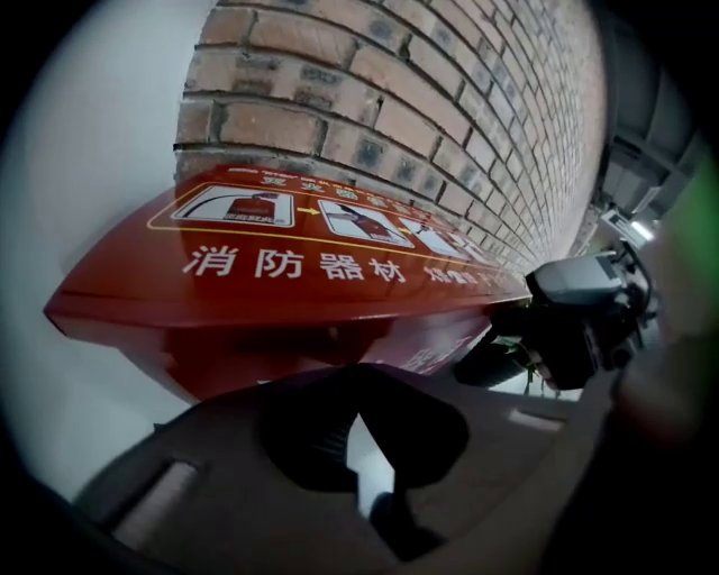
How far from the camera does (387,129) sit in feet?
0.618

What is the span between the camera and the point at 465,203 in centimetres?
34.4

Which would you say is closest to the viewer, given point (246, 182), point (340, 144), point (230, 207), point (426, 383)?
point (426, 383)

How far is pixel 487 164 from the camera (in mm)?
283

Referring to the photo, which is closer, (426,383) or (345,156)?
(426,383)

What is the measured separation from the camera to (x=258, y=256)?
2.67 inches

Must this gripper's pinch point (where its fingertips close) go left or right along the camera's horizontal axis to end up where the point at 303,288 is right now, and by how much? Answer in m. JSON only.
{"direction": "left", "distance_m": 0.031}

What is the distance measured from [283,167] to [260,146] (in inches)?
1.56

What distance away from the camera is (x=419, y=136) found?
0.679 ft

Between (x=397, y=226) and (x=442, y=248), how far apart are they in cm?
4.5

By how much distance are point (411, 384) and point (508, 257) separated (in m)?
1.016

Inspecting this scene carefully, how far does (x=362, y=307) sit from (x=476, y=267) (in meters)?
0.131

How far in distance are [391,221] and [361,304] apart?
0.332ft

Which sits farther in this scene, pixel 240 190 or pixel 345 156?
pixel 345 156

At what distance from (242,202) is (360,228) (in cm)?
8.5

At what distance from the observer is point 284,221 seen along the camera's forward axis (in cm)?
9.5

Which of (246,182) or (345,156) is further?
(345,156)

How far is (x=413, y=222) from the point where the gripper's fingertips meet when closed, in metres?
0.135

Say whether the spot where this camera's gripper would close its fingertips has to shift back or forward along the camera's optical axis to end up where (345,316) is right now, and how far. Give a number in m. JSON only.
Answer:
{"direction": "back", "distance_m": 0.042}

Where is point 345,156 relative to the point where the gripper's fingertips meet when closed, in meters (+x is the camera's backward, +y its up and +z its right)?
(-0.089, 0.226, -0.026)

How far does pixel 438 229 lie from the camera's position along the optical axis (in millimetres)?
180

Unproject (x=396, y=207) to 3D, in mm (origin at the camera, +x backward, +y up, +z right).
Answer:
(-189, 90, 44)

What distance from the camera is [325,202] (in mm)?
122

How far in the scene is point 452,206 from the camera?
1.094ft

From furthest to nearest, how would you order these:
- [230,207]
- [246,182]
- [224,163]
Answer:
[224,163]
[246,182]
[230,207]

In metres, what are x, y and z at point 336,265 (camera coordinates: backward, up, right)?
(-0.082, 0.009, -0.011)

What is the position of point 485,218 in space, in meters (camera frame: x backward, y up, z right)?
(-0.413, 0.191, 0.374)
